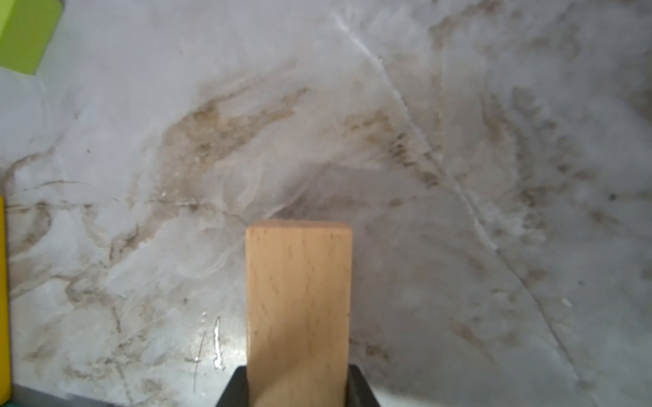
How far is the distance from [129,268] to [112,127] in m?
0.05

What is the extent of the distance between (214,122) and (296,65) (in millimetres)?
35

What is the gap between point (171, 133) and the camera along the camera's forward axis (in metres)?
0.10

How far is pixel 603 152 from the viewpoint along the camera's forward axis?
0.308 ft

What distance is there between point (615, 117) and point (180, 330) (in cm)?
15.8

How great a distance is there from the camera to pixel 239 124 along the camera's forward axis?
4.01 inches

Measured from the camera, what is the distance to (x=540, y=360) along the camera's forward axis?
0.10 meters

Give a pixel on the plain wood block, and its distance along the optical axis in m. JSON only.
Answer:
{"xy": [298, 299], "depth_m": 0.079}

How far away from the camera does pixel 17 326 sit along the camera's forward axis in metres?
0.12

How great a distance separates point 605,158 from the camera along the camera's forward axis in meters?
0.09

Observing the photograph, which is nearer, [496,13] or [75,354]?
[496,13]

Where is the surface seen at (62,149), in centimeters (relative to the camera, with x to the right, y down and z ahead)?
(-10.7, -2.0, 10.9)

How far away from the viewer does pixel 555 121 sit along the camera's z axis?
0.09m

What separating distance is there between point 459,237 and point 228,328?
88 millimetres

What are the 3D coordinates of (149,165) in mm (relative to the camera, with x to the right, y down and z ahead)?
(-68, -14, 106)

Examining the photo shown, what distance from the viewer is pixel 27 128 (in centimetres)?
10.9
